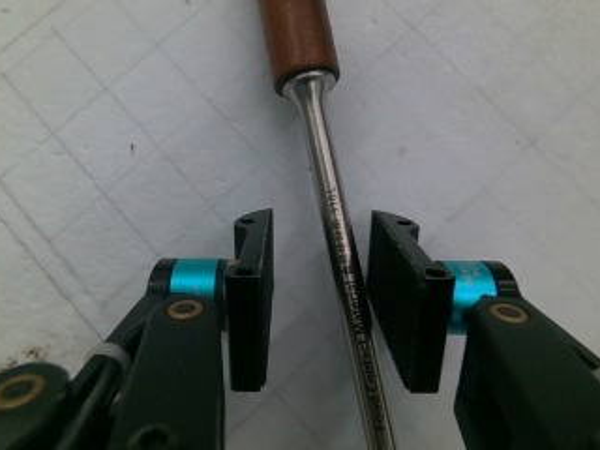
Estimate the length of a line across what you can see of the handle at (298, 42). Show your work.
True size ≈ 1.7 cm
Opposite edges: (267, 48), (331, 36)
Apparent size = √((331 - 267)² + (48 - 36)²) = 65 px
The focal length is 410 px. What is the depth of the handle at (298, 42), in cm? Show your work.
Distance from the camera = focal length · true size / apparent size = 410 · 1.7 / 65 = 10.7 cm
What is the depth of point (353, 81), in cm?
11.9
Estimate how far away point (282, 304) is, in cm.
11.1
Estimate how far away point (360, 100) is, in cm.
11.9
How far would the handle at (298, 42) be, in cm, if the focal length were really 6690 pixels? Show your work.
Distance from the camera = focal length · true size / apparent size = 6690 · 1.7 / 65 = 175.0 cm
